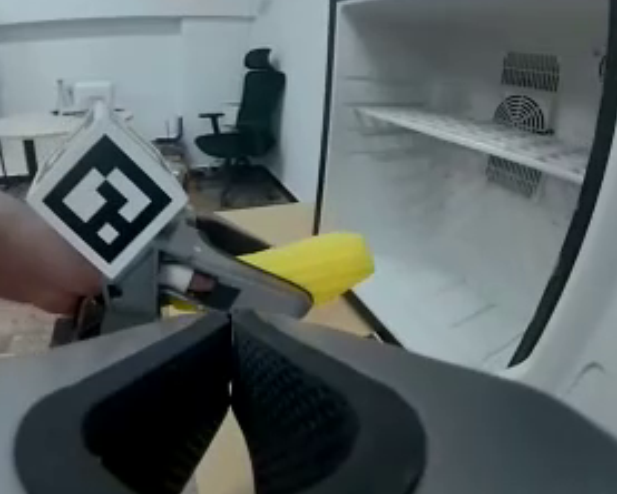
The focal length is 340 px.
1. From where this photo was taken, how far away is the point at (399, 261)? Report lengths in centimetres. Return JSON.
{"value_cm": 60.3}
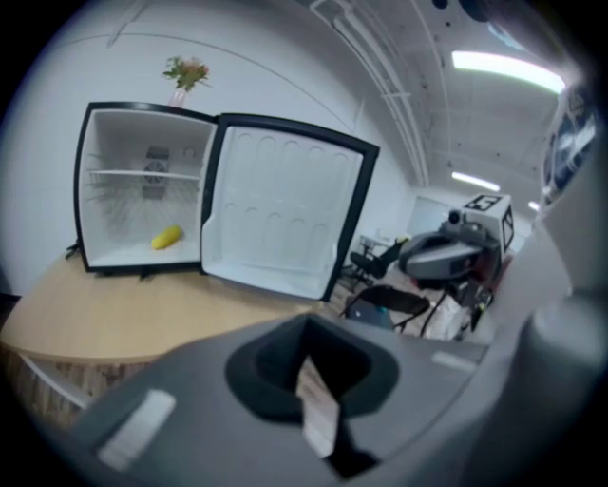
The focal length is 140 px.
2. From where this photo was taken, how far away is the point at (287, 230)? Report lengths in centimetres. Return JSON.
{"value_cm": 35.9}
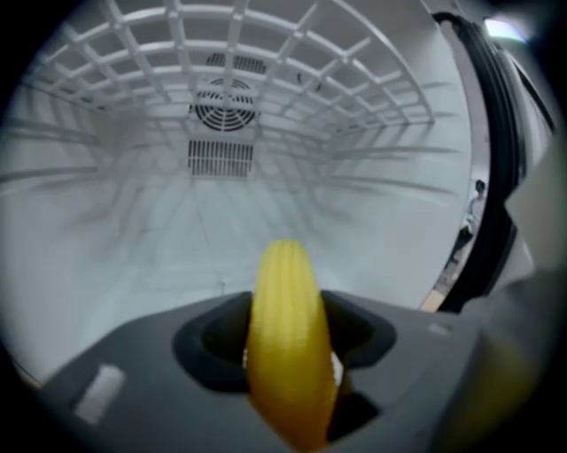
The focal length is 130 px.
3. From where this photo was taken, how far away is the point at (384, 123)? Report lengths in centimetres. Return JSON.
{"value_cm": 11.2}
